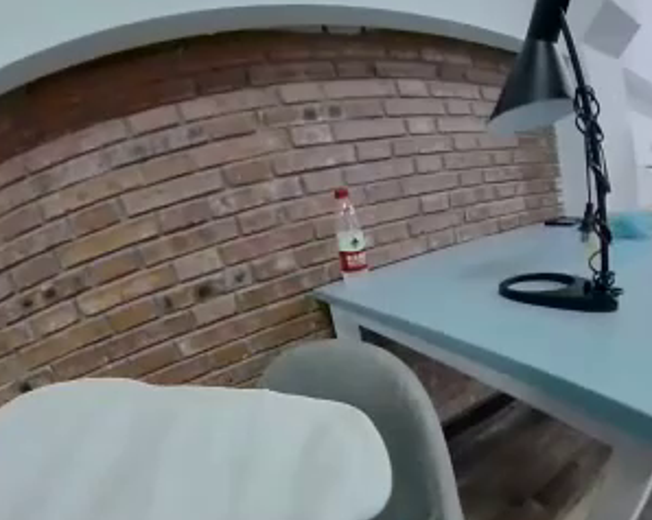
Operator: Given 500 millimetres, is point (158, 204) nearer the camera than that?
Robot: No
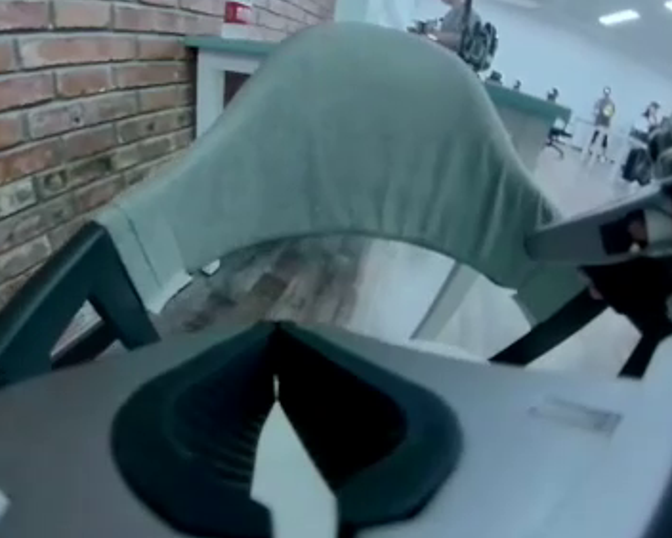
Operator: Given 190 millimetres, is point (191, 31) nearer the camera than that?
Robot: No
